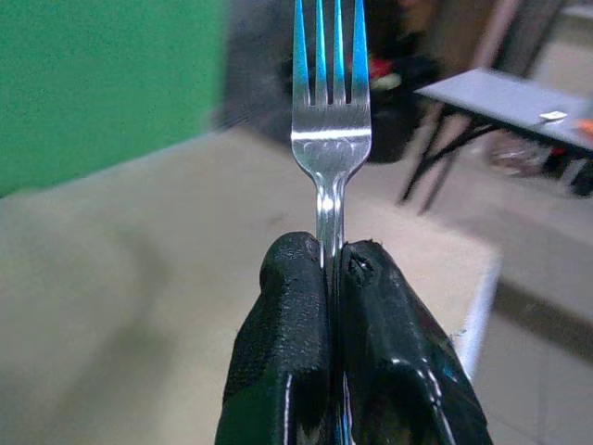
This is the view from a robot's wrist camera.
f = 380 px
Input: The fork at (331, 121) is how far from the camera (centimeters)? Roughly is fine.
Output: 12 centimeters
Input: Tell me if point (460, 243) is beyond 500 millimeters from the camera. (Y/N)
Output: N
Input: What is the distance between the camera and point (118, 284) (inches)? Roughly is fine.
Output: 11 inches
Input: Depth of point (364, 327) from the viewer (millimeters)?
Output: 65 millimeters
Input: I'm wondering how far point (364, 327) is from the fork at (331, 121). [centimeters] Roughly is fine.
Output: 8 centimeters
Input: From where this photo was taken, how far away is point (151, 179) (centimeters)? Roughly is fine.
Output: 38 centimeters
